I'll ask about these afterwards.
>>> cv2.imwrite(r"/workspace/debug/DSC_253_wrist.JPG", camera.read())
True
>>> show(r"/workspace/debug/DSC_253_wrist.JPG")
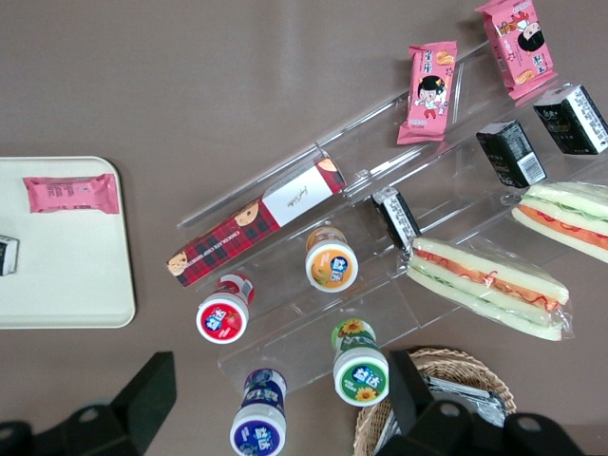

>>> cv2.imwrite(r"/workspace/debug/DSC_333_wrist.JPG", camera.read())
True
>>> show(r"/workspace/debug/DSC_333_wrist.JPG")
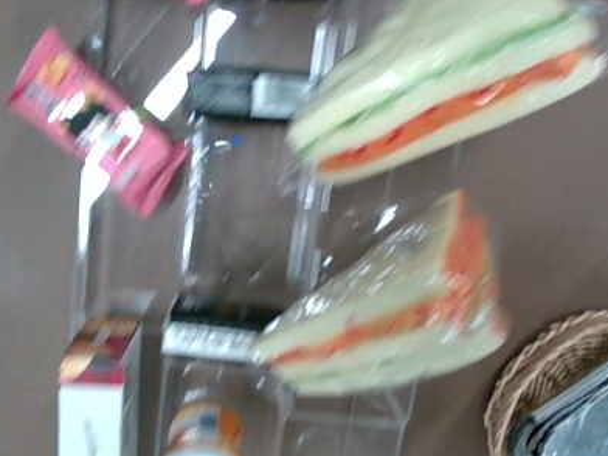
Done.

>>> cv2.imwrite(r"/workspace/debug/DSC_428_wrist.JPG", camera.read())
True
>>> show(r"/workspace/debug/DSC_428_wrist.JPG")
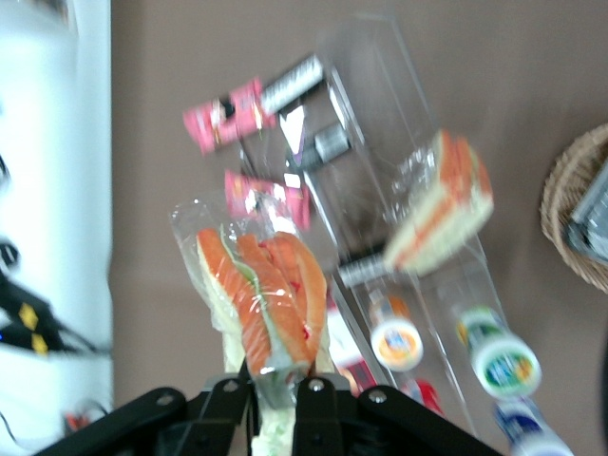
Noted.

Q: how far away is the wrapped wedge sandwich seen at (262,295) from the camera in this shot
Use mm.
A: 133 millimetres.
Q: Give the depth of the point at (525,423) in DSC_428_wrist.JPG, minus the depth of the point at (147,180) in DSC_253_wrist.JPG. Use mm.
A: -141 millimetres.
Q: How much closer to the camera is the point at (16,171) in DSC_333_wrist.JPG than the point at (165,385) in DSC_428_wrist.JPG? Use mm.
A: 203 millimetres.
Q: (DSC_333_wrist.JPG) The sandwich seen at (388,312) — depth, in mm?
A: 269 millimetres.
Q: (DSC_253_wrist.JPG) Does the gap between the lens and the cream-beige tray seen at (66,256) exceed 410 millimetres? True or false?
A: True.
